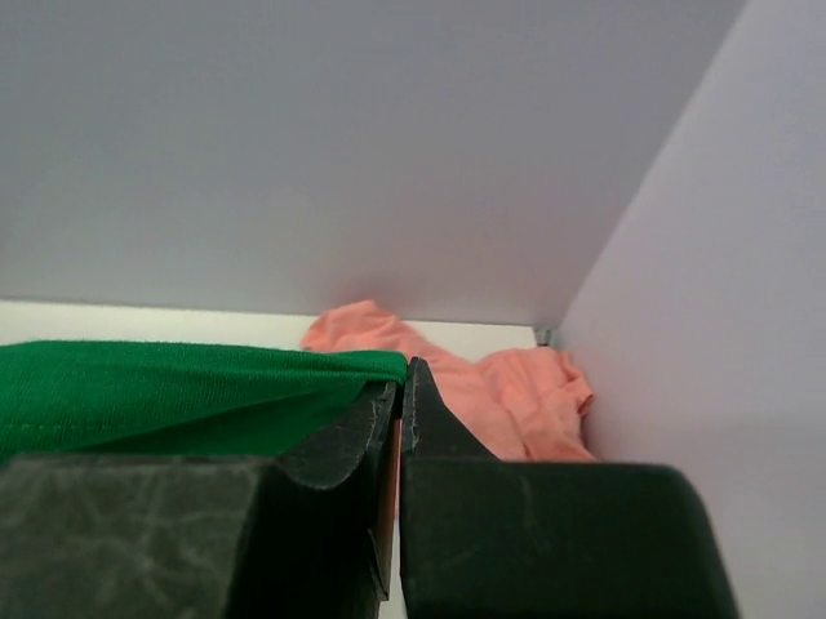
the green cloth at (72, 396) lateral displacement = 81 millimetres left.
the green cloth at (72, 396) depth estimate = 125 millimetres.
